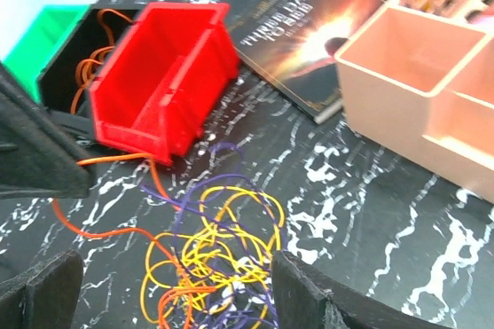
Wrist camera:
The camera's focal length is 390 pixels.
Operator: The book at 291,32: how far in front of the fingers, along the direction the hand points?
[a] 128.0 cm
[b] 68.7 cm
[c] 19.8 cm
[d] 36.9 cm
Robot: [d]
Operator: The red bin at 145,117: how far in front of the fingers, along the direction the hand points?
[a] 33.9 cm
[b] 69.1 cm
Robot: [a]
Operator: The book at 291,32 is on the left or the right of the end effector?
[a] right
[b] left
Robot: [a]
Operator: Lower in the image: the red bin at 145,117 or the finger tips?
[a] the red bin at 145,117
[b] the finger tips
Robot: [b]
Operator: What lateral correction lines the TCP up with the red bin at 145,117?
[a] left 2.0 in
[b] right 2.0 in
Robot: [a]
